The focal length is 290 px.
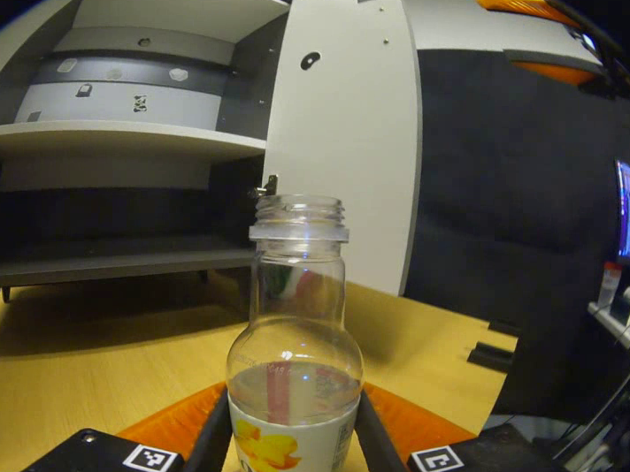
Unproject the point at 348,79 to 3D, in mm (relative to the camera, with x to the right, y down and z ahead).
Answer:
(46, -232, 312)

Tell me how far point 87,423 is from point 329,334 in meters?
0.276

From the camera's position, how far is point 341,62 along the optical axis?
1.046 feet

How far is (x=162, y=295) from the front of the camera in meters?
0.518

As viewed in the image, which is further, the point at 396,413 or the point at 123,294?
the point at 123,294

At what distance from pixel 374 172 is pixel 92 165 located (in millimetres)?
502

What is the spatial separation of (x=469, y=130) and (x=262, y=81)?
100.0 cm

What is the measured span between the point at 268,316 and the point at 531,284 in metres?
1.312

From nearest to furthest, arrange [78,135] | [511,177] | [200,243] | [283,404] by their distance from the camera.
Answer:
1. [283,404]
2. [78,135]
3. [200,243]
4. [511,177]

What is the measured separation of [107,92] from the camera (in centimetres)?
41.8

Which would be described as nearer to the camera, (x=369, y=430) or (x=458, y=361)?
(x=369, y=430)

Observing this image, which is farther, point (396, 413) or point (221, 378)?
point (221, 378)

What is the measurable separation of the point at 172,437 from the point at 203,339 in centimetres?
33.2

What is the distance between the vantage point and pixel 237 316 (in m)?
0.467

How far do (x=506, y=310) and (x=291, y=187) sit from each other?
120.5 cm

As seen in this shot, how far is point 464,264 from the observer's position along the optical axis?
106.7 cm

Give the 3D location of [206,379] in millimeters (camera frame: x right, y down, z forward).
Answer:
(-127, 190, 275)

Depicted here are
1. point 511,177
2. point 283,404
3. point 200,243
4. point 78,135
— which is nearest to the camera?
point 283,404

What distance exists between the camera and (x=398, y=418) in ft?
0.306

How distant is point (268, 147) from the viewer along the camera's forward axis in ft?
1.397

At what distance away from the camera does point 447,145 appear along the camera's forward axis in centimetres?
98.4

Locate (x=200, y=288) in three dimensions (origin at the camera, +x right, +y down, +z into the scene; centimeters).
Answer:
(-25.8, 13.1, 58.9)

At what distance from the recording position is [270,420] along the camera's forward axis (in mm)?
85
